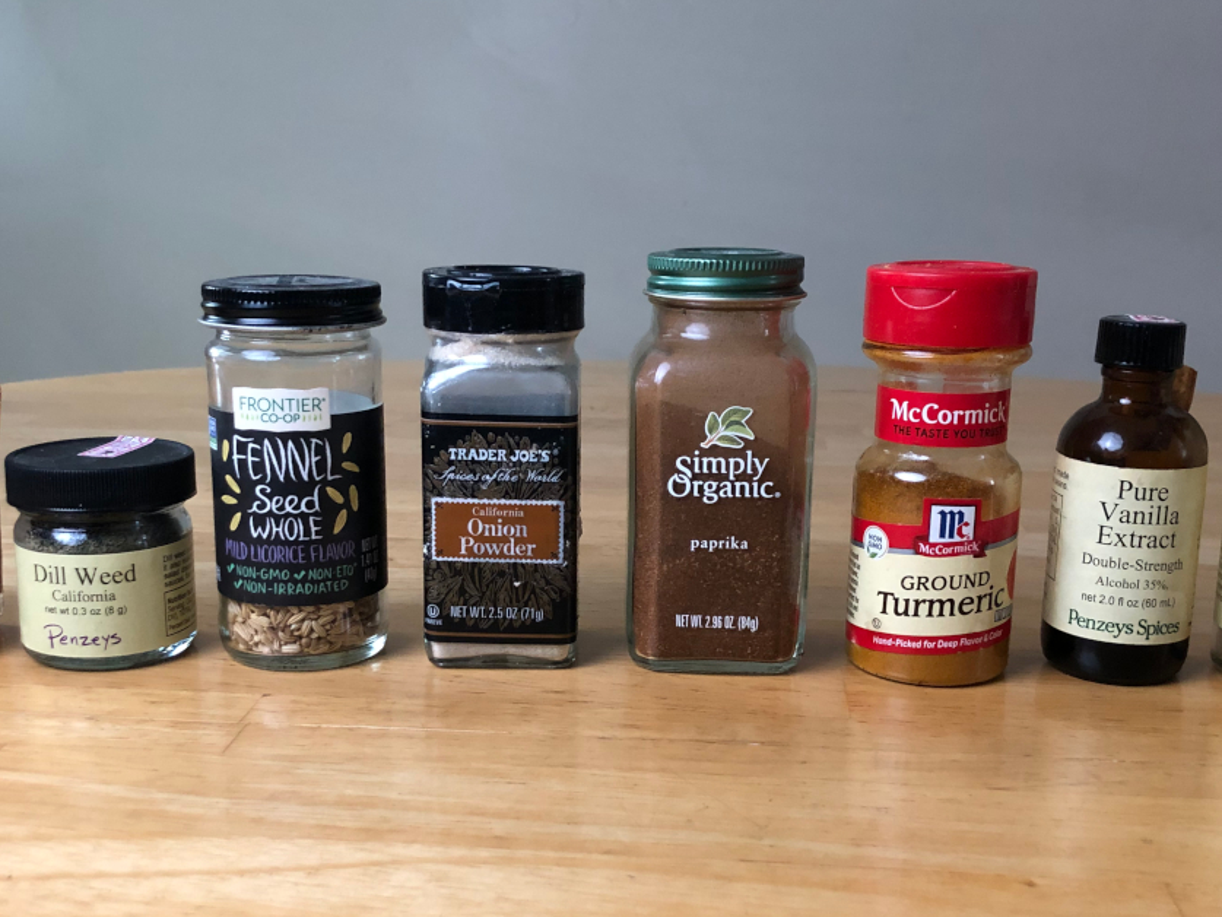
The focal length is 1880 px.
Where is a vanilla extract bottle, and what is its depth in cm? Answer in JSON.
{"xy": [1127, 513], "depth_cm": 49.1}
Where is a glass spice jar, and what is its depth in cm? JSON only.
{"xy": [719, 463], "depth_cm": 49.5}
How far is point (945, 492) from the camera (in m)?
0.492
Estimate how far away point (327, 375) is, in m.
0.512
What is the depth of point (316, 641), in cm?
51.0
